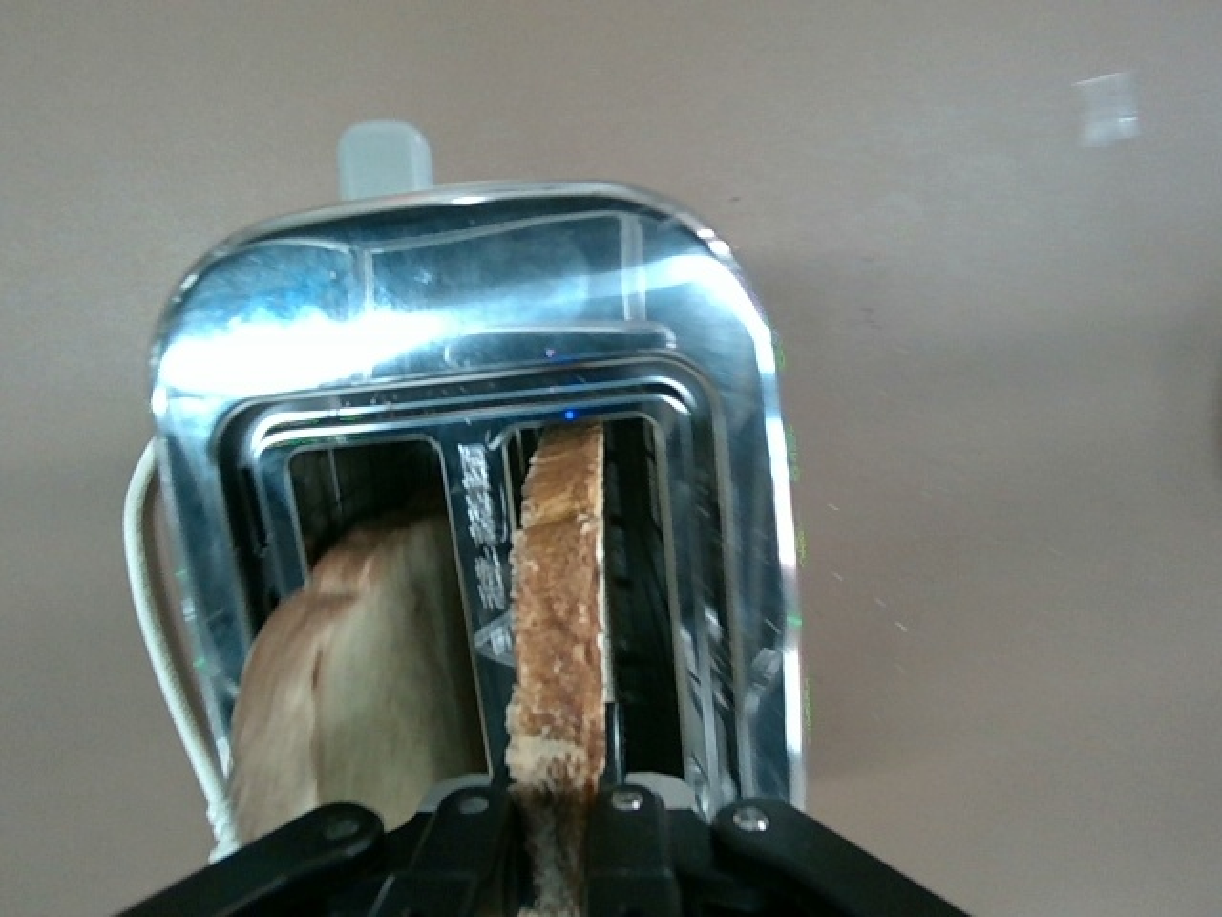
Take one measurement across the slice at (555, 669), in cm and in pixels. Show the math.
True size ≈ 1.5 cm
Edge pixels: (516, 669), (602, 669)
Size in pixels = 602 − 516 = 86 px
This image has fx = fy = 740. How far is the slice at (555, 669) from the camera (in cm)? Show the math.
Depth = focal length × true size / size in pixels = 740 × 1.5 / 86 = 12.9 cm
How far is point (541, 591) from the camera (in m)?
0.137
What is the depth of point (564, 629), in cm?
13.3
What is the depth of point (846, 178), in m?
0.342
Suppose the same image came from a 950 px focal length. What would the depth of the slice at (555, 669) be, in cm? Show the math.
Depth = focal length × true size / size in pixels = 950 × 1.5 / 86 = 16.6 cm
